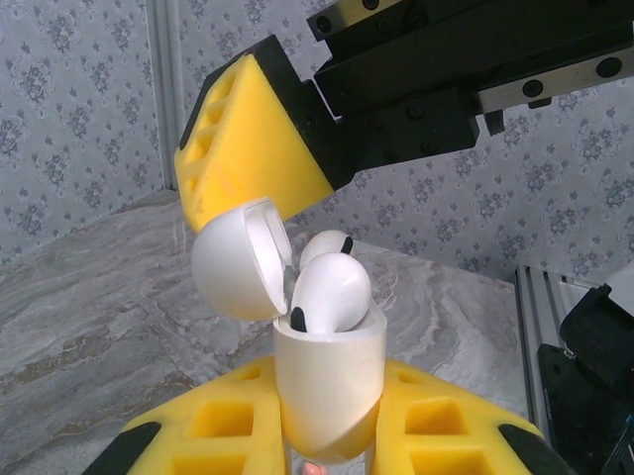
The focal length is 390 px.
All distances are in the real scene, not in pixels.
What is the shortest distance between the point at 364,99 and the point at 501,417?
0.116m

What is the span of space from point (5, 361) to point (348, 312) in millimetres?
496

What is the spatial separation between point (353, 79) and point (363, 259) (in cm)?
52.9

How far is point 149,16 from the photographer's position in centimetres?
70.9

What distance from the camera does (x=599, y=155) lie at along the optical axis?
58.2cm

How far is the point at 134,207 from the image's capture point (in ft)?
2.433

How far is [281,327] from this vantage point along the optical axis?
69 millimetres

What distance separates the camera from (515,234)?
0.675m

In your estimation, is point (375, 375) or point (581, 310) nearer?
point (375, 375)

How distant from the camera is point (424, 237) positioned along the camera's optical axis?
0.739 meters

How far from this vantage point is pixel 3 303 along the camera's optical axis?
0.485 meters

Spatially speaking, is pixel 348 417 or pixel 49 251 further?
pixel 49 251

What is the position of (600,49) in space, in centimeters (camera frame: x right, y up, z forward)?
(8.2, 5.5, 11.3)

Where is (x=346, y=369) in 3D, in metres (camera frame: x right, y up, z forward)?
(0.004, -0.022, 0.064)

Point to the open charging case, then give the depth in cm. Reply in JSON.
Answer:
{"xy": [327, 381], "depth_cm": 6.4}

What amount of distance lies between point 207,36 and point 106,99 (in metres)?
0.217

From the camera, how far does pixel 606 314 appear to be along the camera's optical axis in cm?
35.0

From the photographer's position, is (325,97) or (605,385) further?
(605,385)
